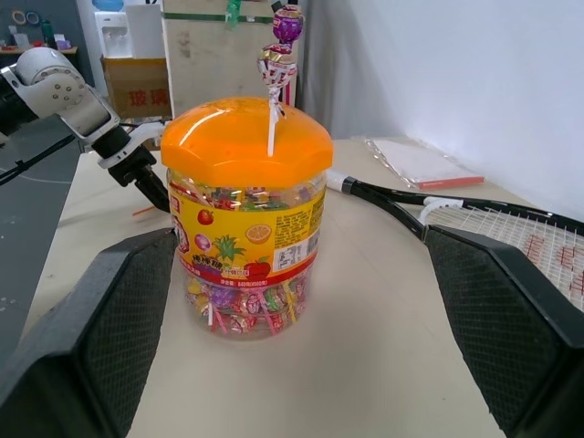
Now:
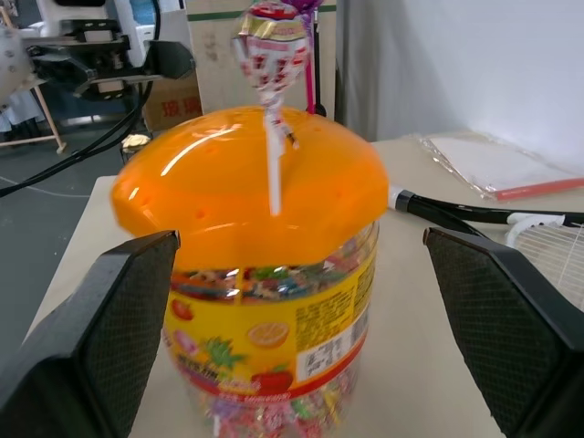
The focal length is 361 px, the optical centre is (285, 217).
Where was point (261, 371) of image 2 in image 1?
[251, 262]
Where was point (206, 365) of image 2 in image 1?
[216, 258]
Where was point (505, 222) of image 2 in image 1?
[422, 203]
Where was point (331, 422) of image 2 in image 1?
[290, 317]
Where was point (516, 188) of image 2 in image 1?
[435, 181]
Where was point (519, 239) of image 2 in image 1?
[431, 215]
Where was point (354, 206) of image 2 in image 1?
[312, 159]
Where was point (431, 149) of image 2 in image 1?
[373, 148]
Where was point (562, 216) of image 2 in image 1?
[461, 201]
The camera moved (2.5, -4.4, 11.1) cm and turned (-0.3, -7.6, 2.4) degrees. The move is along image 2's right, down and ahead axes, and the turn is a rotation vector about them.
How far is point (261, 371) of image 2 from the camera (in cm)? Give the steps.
In image 1: (251, 262)
Lens distortion: small
With the camera's turn undone = (251, 262) rotated by (0.3, 7.6, -2.4) degrees = (301, 260)
Shift in y = 260 - 371 = -111 px
Pixels from centre = 260 - 217 = 43 px
Depth = (focal length * move down - pixels from centre * move ahead) / shift = (361 * (-4.4) - 43 * 11.1) / (-111) = (-1588.4 - 477.3) / (-111) = -2065.7 / (-111) = 18.6 cm
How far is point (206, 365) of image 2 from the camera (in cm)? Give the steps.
In image 1: (216, 258)
Lens distortion: small
With the camera's turn undone = (216, 258) rotated by (0.3, 7.6, -2.4) degrees = (266, 257)
Shift in y = 257 - 365 = -108 px
Pixels from centre = 257 - 217 = 40 px
Depth = (focal length * move down - pixels from centre * move ahead) / shift = (361 * (-4.4) - 40 * 11.1) / (-108) = (-1588.4 - 444) / (-108) = -2032.4 / (-108) = 18.8 cm
